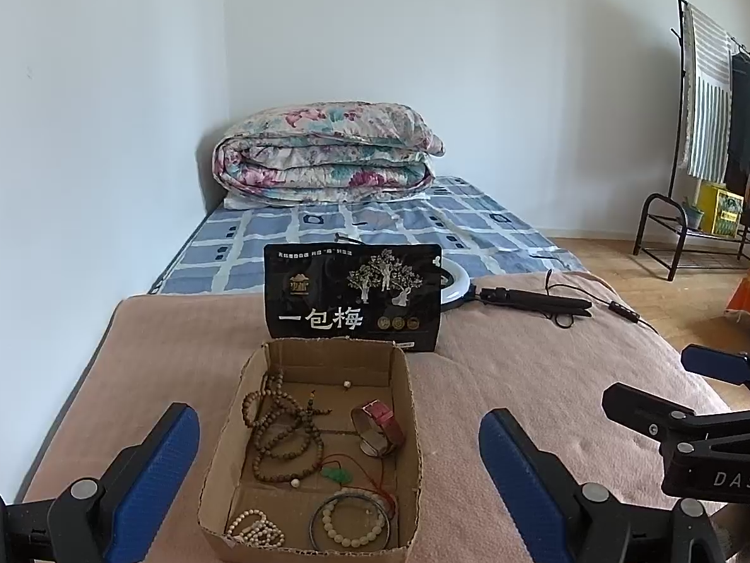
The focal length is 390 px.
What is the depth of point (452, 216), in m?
1.124
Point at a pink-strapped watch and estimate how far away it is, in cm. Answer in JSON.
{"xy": [381, 431], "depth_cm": 35.8}
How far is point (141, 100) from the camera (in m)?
0.681
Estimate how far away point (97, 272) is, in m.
0.562
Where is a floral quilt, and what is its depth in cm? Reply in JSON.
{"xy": [321, 152], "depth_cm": 116.9}
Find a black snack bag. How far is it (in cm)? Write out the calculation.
Position in the image: (321, 289)
Edges: (264, 294), (439, 298)
Size in the image = √((439 − 264)² + (298 − 294)²) = 175 px
Real size ≈ 23.4 cm
Depth = focal length × real size ÷ size in the image = 390 × 23.4 ÷ 175 = 52.1 cm
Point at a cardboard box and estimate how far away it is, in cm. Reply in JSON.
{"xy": [318, 365], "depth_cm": 47.3}
